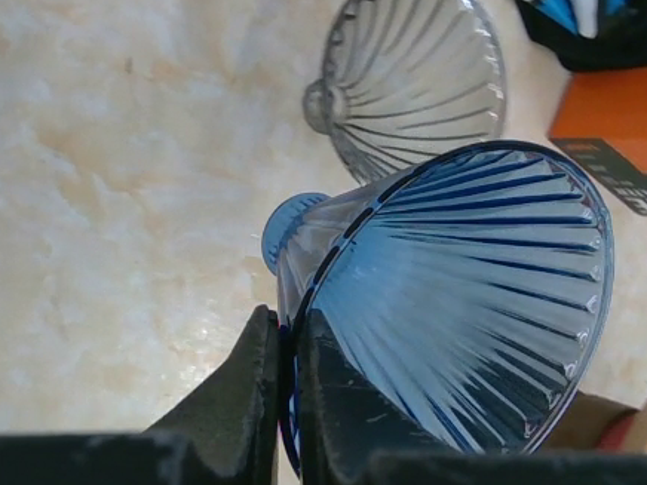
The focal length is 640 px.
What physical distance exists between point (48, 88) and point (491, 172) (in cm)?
22.0

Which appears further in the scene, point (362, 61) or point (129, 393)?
point (362, 61)

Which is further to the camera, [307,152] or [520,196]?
[307,152]

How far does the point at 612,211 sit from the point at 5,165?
0.440 metres

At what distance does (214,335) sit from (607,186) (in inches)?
13.14

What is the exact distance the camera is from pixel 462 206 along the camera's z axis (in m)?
0.165

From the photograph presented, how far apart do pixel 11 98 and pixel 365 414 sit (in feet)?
0.842

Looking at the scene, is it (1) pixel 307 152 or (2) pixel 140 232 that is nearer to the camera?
(2) pixel 140 232

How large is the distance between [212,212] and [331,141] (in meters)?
0.082

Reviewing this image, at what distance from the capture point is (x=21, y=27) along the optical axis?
0.915 feet

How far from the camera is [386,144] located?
353mm

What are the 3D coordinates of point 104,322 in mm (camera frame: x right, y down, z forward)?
(-108, 39, 310)

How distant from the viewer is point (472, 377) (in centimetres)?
17.4

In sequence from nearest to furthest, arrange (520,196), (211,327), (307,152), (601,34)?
(520,196)
(211,327)
(307,152)
(601,34)

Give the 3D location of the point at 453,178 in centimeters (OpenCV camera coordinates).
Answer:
(3.1, -1.5, 15.7)

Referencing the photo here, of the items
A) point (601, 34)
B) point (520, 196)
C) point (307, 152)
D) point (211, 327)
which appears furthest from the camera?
point (601, 34)

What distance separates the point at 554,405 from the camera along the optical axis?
171mm

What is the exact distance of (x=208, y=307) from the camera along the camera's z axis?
339mm

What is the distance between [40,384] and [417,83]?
242 mm

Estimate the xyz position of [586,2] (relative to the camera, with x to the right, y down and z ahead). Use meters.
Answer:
(0.167, -0.153, 0.415)

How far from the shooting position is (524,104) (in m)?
0.455

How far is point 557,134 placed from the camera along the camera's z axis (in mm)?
463

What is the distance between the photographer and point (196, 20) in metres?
0.323
